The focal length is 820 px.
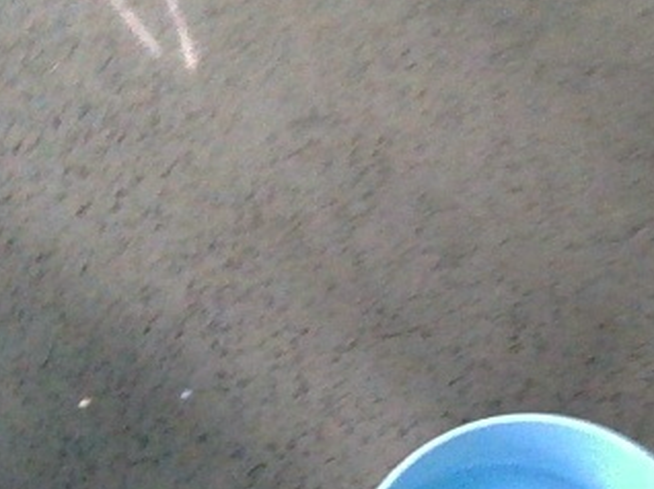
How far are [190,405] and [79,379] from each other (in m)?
0.040

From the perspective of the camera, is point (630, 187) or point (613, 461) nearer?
point (613, 461)

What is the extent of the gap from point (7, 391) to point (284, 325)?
9.5 cm

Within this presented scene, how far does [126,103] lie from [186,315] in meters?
0.090

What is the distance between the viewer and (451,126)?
0.302 m

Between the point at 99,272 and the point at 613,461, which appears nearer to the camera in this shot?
the point at 613,461

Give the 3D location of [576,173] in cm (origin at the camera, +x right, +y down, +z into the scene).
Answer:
(8.8, -2.5, 28.6)

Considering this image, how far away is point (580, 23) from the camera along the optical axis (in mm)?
312

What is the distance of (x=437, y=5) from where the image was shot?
326 mm

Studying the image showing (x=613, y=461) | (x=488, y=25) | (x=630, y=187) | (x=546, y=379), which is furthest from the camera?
(x=488, y=25)

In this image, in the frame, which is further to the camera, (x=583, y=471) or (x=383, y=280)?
(x=383, y=280)

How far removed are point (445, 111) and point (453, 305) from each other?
2.98 inches

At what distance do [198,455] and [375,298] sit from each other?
77 millimetres

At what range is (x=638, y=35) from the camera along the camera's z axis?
30.6 cm

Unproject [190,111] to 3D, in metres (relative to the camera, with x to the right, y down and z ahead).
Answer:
(-0.050, -0.048, 0.322)

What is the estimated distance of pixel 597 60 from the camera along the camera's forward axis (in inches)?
11.98

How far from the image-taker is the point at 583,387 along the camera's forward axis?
0.254 metres

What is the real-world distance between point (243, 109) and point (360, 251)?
0.243ft

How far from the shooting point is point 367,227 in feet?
0.953

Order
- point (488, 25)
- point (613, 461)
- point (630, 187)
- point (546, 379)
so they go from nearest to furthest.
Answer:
point (613, 461) < point (546, 379) < point (630, 187) < point (488, 25)

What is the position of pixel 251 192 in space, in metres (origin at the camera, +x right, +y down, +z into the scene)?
(-0.026, -0.018, 0.304)

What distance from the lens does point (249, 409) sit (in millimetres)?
270

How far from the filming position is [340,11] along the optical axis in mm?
331
